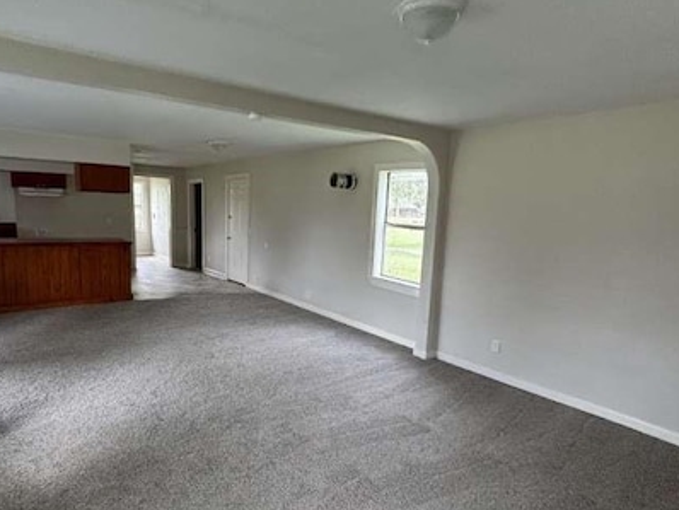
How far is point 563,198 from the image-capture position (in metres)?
3.74

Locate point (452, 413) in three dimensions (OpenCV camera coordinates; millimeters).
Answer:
(846, 1219, 3424)

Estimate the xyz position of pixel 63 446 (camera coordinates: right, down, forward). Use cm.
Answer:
(-171, 119, 258)

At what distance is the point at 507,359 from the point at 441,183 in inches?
69.2

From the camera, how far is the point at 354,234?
5.73 metres

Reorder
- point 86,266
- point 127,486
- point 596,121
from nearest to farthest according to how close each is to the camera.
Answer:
point 127,486
point 596,121
point 86,266

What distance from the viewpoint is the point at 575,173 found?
145 inches

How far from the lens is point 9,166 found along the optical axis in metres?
6.11

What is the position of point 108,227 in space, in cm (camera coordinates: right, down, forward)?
(-400, -45, 745)

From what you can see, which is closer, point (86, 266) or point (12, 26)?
point (12, 26)

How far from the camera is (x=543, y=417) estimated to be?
3476mm

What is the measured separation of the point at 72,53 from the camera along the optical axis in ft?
7.76

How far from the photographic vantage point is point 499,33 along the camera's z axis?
6.77ft

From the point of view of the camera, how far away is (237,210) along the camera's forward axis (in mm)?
8075

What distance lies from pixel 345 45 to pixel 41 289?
554cm

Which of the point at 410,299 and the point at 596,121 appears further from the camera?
the point at 410,299

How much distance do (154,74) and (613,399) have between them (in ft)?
12.9

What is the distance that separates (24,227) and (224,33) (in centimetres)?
641

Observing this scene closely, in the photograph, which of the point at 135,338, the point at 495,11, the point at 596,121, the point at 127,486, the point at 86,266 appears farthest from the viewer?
the point at 86,266

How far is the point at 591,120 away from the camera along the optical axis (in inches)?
141

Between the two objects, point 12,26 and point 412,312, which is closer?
point 12,26

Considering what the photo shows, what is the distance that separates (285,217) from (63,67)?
15.1ft

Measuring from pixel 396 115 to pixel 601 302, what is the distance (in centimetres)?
216
